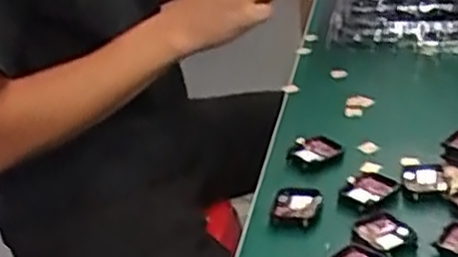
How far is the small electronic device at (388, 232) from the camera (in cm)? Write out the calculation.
Opposite edges: (358, 220), (416, 247)
Physical size ~ 4.7 cm
Apparent size = sqrt((416 - 358)**2 + (247 - 220)**2) = 64 px
Focal length ~ 750 px
Depth = focal length * physical size / apparent size = 750 * 4.7 / 64 = 55.1 cm
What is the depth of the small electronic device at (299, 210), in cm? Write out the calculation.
Opposite edges: (271, 207), (321, 207)
Physical size ~ 3.9 cm
Apparent size = 321 - 271 = 50 px
Depth = focal length * physical size / apparent size = 750 * 3.9 / 50 = 58.5 cm
